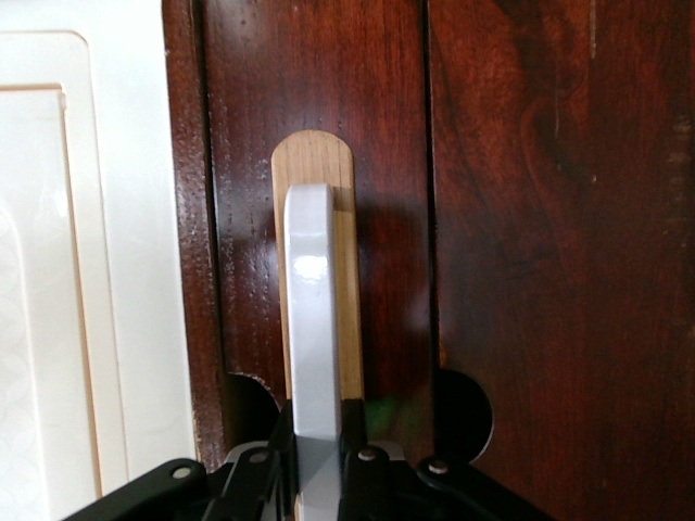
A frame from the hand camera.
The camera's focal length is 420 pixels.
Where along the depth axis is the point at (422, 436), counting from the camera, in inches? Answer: about 6.2 inches
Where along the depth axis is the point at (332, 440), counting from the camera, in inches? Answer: about 5.1 inches
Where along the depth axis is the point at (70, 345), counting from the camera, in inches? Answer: about 6.4 inches
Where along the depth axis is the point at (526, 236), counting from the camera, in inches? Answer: about 5.9 inches
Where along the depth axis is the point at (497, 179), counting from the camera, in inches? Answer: about 5.8 inches
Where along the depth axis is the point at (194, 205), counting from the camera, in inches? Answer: about 6.1 inches
